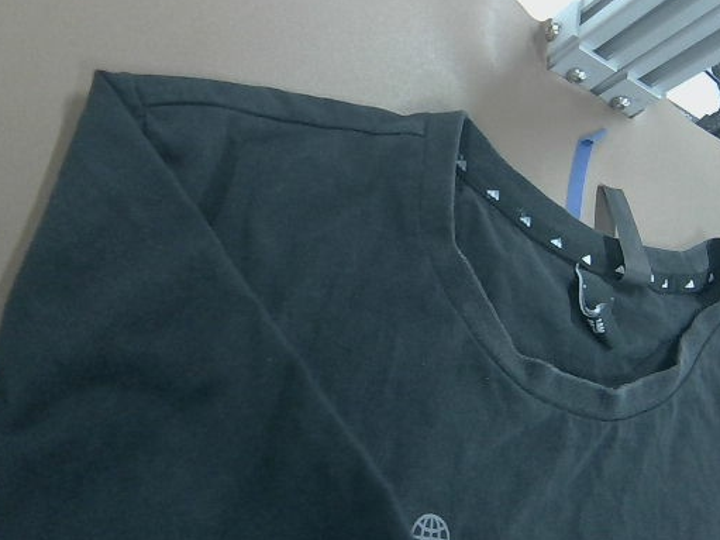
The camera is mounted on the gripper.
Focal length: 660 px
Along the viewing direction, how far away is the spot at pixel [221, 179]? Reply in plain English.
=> Looks like 24.3 centimetres.
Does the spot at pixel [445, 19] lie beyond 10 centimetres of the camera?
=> Yes.
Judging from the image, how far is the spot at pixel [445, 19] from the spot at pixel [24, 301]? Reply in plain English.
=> About 22.6 centimetres apart.
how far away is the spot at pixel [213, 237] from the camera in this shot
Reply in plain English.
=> 23.4 centimetres from the camera.
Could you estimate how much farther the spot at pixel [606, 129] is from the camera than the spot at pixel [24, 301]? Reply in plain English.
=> The gap is 14.7 centimetres.
